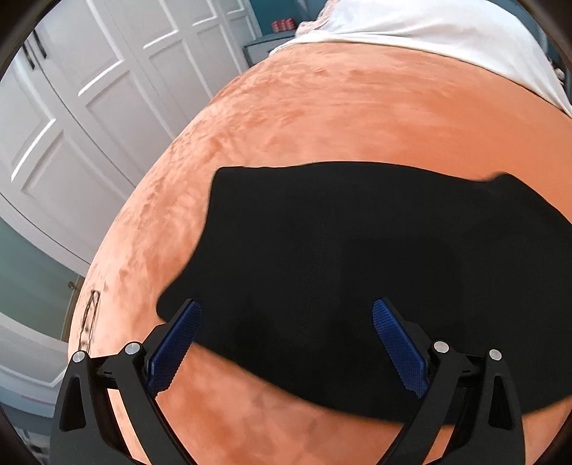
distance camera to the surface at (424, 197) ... 163 millimeters
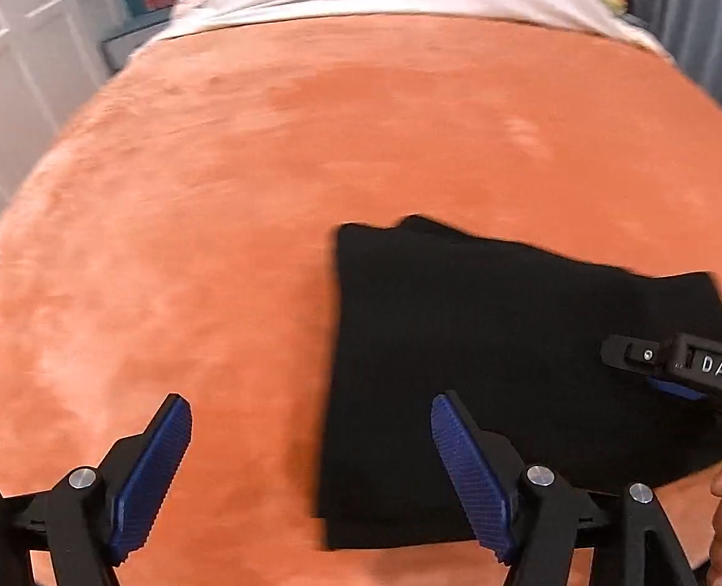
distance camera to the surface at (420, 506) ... 200 millimeters
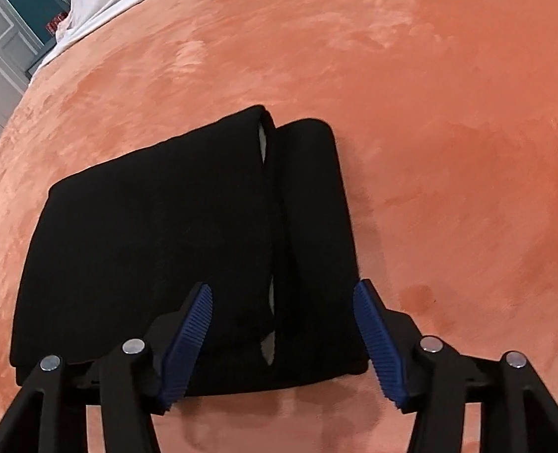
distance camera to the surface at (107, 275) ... 206 millimeters
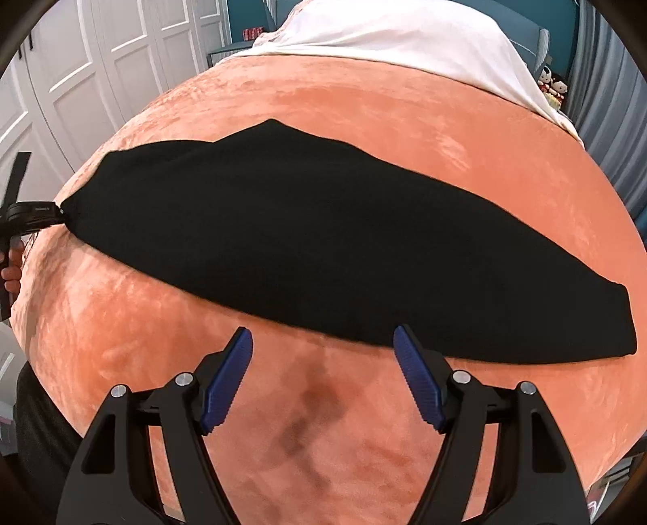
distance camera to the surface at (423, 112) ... 407 millimeters
